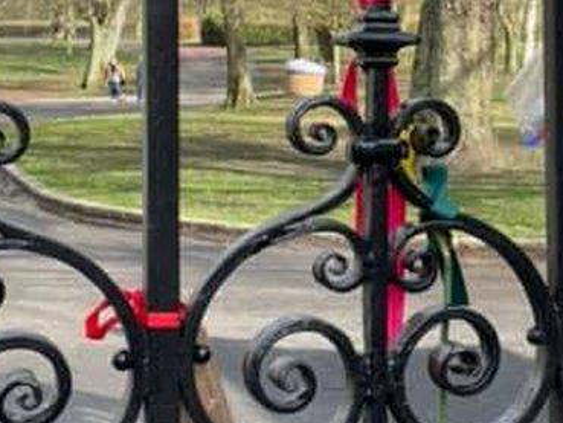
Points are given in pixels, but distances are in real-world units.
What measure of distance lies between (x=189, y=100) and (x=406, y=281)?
46.7m

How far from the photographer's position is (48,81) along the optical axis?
58.1 m

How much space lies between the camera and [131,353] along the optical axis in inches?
73.4

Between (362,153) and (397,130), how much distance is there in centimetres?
5

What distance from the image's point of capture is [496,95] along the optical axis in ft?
90.9

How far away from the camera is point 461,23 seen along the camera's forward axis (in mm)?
19496

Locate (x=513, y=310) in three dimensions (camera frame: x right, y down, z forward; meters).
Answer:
(1.62, 0.69, 11.53)

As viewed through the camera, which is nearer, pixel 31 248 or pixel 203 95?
pixel 31 248

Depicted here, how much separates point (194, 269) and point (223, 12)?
20.9 m

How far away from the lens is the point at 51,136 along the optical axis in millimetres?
33018

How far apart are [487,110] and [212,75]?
45376 mm

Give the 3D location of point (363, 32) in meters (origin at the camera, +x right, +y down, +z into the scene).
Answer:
(0.10, -0.21, 1.92)

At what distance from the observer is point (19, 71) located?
59.6m

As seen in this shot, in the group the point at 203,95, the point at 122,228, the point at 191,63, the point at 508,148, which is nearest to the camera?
the point at 122,228

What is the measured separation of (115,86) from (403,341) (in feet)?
163

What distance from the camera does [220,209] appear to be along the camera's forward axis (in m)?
18.0

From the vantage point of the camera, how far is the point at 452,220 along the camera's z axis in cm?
195

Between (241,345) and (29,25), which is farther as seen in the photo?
(29,25)

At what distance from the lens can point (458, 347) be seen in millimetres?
2013

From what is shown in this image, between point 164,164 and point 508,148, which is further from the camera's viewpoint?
point 508,148

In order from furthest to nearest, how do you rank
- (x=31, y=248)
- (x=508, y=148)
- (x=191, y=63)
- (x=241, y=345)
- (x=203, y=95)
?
(x=191, y=63) → (x=203, y=95) → (x=508, y=148) → (x=241, y=345) → (x=31, y=248)

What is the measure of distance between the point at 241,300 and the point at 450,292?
386 inches

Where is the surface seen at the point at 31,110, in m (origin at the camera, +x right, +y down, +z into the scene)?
(-6.48, -2.62, 43.47)
